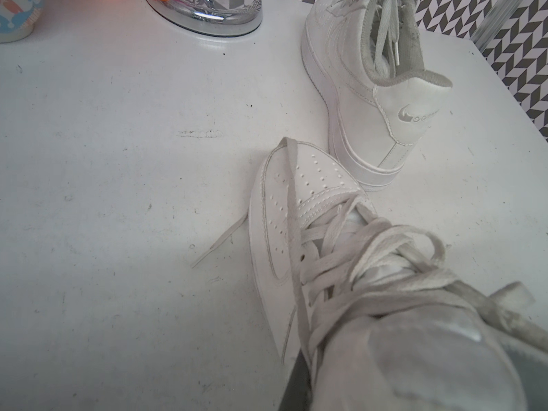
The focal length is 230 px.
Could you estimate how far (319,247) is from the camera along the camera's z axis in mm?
125

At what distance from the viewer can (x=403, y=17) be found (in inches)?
8.01

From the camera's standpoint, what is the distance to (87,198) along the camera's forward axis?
7.96 inches

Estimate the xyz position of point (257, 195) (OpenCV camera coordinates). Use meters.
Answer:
(-0.011, -0.007, 0.183)

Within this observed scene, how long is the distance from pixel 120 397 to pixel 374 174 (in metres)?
0.25

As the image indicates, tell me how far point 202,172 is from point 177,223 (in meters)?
0.05

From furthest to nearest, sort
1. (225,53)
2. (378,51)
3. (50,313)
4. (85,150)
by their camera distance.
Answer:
(225,53) > (85,150) > (378,51) > (50,313)

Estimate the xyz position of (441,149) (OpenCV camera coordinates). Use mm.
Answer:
(248, -78, 311)

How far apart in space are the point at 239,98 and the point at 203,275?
0.20 m

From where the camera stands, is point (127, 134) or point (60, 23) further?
point (60, 23)

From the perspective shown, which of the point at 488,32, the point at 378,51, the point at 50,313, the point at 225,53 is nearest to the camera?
the point at 50,313

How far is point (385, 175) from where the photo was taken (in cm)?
22.5

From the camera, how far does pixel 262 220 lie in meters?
0.17

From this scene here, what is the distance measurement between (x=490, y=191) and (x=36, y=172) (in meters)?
0.49

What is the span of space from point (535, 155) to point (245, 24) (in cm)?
52.2

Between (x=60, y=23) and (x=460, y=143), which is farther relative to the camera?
(x=460, y=143)

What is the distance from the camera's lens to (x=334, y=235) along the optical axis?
0.397 feet

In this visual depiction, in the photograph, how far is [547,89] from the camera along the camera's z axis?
1.413 ft

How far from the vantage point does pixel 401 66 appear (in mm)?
208

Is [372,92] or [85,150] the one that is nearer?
[372,92]

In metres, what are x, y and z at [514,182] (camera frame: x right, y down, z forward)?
(0.370, -0.035, 0.307)

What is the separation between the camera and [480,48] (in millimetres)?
546

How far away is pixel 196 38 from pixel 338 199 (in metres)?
0.30
